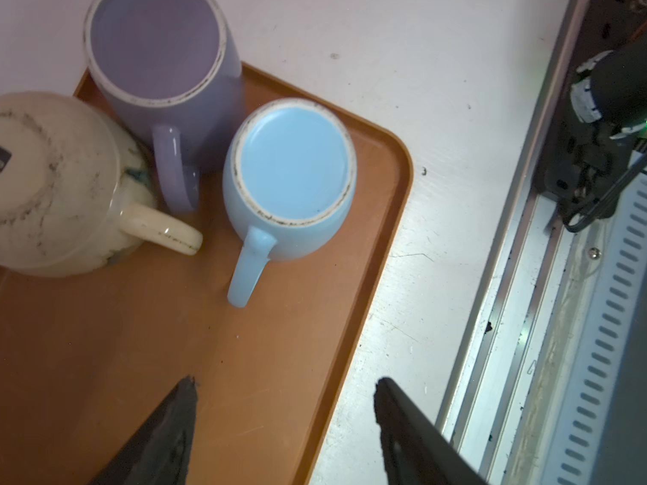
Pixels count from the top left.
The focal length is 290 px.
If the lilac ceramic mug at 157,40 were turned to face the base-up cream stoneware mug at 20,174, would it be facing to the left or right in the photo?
Left
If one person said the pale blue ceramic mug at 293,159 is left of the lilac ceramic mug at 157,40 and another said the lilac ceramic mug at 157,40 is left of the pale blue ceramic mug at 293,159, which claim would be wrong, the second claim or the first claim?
The first claim
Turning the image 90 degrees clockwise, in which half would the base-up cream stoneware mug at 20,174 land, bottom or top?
Top
